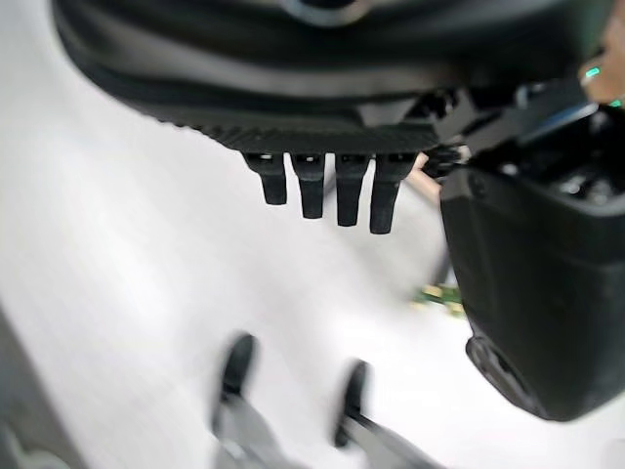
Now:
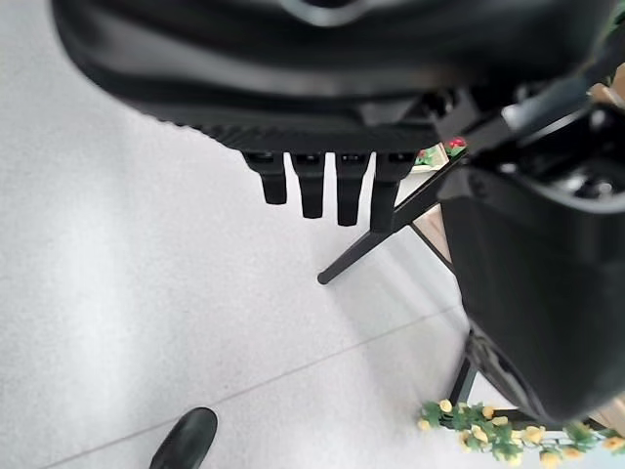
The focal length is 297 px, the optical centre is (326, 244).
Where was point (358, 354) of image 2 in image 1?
[355, 261]
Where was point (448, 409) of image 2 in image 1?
[436, 286]
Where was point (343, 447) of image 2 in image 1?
[353, 332]
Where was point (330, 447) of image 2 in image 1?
[343, 334]
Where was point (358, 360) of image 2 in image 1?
[356, 266]
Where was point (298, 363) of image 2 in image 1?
[305, 282]
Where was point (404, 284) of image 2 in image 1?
hidden
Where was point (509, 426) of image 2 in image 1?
hidden
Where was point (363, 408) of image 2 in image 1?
[365, 302]
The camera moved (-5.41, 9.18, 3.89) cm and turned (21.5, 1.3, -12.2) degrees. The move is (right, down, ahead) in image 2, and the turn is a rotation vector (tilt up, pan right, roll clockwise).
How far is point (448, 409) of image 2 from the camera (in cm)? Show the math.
Same point in image 1: (436, 286)
Lens distortion: small
Corrected for the turn = (436, 286) rotated by (-21.5, -1.3, 12.2) degrees = (419, 437)
Parallax in x = 419 - 448 = -29 px
Pixels from centre = 419 - 326 = 93 px
Depth = (focal length * move right - pixels from centre * move ahead) / parallax = (297 * (-5.41) - 93 * 3.89) / (-29) = (-1606.77 - 361.77) / (-29) = -1968.54 / (-29) = 67.9 cm
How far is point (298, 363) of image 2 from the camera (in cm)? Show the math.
Same point in image 1: (305, 282)
Lens distortion: small
Corrected for the turn = (305, 282) rotated by (-21.5, -1.3, 12.2) degrees = (274, 399)
Parallax in y = 399 - 363 = 36 px
Pixels from centre = 399 - 244 = 155 px
Depth = (focal length * move down - pixels from centre * move ahead) / parallax = (297 * 9.18 - 155 * 3.89) / 36 = (2726.46 - 602.95) / 36 = 2123.51 / 36 = 59.0 cm
